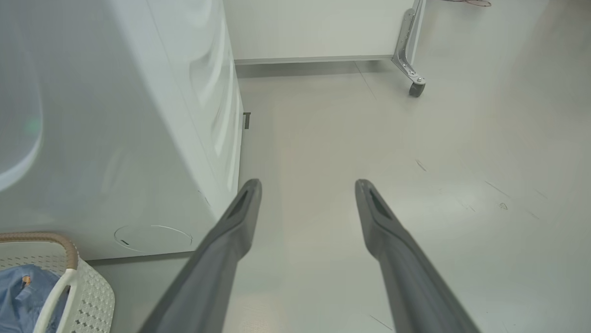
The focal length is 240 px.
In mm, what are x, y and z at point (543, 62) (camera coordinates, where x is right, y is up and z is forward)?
(1192, 502, 1105)

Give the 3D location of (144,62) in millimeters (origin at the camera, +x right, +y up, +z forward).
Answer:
(-120, 82, 193)

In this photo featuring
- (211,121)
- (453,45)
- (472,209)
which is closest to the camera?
(211,121)

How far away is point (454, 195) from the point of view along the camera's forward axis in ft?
1.780

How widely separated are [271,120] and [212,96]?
1.235 ft

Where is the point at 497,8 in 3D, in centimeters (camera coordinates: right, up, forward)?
(161.2, 126.6, 187.8)

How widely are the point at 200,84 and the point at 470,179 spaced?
2.071 feet

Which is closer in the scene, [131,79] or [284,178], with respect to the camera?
[131,79]

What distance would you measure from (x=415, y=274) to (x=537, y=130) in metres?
0.989

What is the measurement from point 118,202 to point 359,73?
945mm

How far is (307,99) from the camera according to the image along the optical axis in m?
0.858

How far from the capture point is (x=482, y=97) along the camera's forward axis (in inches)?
33.81

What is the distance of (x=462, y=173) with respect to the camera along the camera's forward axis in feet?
1.939

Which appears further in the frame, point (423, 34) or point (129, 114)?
point (423, 34)

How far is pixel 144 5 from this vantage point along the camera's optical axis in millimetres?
196

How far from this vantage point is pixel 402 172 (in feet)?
1.958

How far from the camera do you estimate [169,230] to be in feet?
1.172

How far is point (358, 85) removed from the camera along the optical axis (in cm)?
92.4

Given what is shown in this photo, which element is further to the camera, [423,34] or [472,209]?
[423,34]

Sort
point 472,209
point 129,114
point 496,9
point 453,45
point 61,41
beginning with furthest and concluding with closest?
point 496,9 → point 453,45 → point 472,209 → point 129,114 → point 61,41

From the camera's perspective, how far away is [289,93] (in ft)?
2.906

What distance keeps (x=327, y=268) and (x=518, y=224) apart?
43.1 centimetres

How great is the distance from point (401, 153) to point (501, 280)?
1.162 feet
